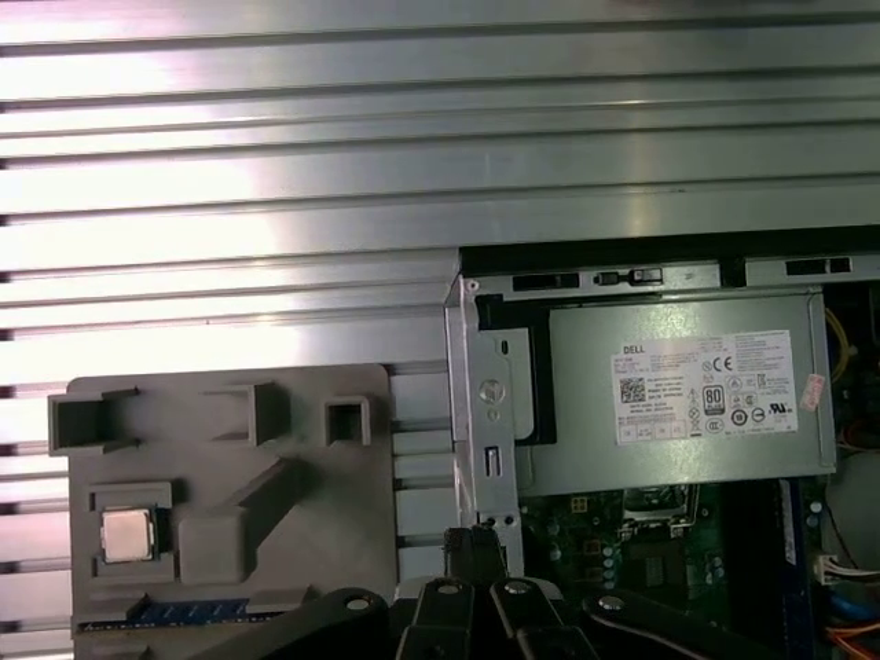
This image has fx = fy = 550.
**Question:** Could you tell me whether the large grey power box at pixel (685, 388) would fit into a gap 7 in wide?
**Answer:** Yes

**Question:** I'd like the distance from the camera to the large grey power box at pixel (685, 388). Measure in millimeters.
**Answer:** Close to 225 mm.

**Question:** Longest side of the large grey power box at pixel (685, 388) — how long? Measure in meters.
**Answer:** close to 0.12 m

